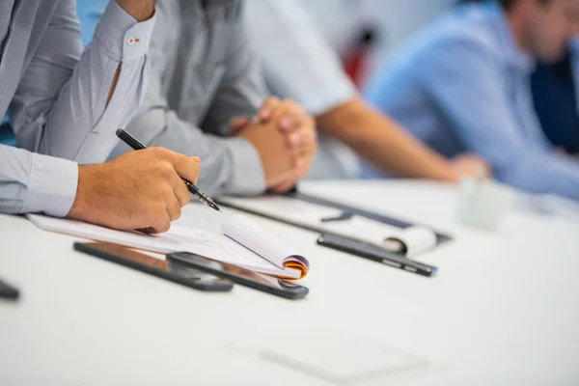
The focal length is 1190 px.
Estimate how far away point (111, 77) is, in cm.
110.3
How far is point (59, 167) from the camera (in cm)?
101.2
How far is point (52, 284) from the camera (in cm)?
88.8
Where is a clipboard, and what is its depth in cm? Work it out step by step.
Position in the image: (328, 206)
Endpoints: (216, 200), (452, 238)
Size in pixels = sqrt((452 - 216)^2 + (238 - 200)^2) = 239 px
Physical size: about 26.7 cm
Depth = focal length * physical size / size in pixels = 1190 * 26.7 / 239 = 132.9 cm
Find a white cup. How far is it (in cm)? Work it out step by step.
Position in the image: (483, 203)
Endpoints: (459, 195), (508, 210)
Size in pixels = sqrt((508 - 459)^2 + (210 - 195)^2) = 51 px
Physical size: about 6.4 cm
Depth = focal length * physical size / size in pixels = 1190 * 6.4 / 51 = 149.3 cm
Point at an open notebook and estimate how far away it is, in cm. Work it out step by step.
Position in the image: (199, 241)
Endpoints: (27, 216), (307, 261)
Size in pixels = sqrt((307 - 27)^2 + (261 - 216)^2) = 284 px
Physical size: about 24.2 cm
Depth = focal length * physical size / size in pixels = 1190 * 24.2 / 284 = 101.4 cm
